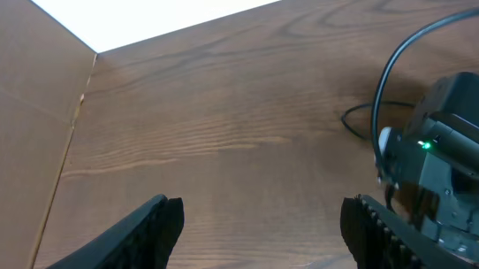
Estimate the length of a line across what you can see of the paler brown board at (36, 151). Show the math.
Actual span ≈ 52.8 cm
Endpoints: (36, 5), (36, 252)
Apparent span = 252 - 5 = 247 px
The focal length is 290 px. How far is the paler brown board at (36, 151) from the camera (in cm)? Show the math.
Distance from the camera = focal length × actual span / apparent span = 290 × 52.8 / 247 = 62.0 cm
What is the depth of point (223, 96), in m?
0.590
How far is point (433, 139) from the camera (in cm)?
20.7
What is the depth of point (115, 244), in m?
0.062
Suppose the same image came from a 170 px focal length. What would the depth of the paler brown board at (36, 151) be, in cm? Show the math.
Distance from the camera = focal length × actual span / apparent span = 170 × 52.8 / 247 = 36.3 cm
